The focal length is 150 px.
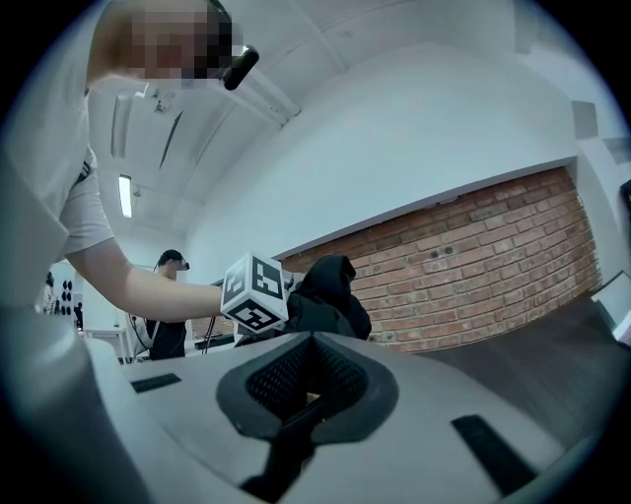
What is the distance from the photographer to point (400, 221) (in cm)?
68.0

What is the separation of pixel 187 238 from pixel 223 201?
7.245 feet

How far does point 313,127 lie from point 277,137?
0.47 meters

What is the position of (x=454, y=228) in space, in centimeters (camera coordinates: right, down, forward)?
(62.6, -11.9, 53.1)

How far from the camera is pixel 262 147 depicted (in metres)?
1.34

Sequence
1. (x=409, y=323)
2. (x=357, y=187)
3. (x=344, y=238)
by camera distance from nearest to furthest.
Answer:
(x=409, y=323), (x=357, y=187), (x=344, y=238)

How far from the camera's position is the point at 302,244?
0.86 meters

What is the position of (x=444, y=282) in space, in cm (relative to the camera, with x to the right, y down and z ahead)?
(56.4, 12.0, 53.6)

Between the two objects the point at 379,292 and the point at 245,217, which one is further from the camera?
the point at 245,217

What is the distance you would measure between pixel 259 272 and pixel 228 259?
1.50 m

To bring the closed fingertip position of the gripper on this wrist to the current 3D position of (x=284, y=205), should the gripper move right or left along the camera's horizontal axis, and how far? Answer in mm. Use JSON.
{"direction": "left", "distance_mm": 216}

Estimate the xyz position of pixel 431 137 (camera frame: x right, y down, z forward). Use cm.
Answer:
(55.0, -56.5, 49.5)

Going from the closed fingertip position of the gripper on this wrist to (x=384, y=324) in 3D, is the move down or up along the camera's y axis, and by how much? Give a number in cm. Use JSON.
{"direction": "down", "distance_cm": 29.2}

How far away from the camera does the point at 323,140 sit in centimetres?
86.5

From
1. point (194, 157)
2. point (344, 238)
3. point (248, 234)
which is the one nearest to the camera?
point (344, 238)

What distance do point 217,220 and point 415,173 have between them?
213.8 cm

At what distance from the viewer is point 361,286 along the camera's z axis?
2.486ft

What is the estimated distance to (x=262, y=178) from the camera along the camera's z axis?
3.989 ft

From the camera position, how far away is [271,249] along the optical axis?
101.7 centimetres

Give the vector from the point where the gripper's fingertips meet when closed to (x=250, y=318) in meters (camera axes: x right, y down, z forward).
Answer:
(-0.075, 0.026, 0.062)

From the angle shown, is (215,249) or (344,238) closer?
(344,238)

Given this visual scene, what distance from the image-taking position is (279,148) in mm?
1146

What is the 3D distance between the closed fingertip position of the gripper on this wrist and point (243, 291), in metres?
0.09

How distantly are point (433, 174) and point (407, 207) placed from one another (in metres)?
0.19

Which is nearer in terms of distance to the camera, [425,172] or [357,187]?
[425,172]

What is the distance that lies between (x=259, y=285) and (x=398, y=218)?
2.440 ft

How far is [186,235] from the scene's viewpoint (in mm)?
2989
